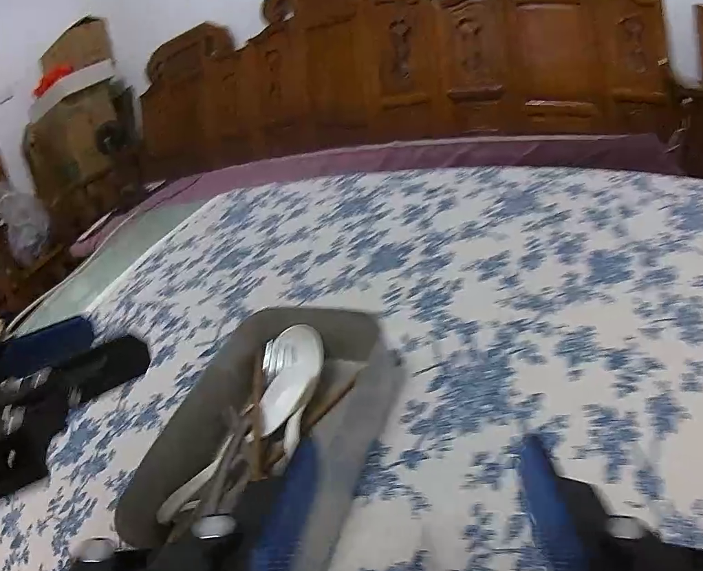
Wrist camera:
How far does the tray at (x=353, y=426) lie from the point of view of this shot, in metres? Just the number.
0.239

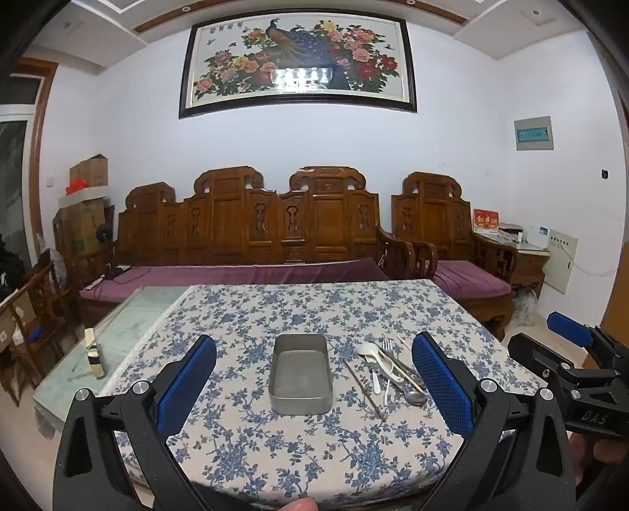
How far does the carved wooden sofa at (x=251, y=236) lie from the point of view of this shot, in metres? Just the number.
1.608

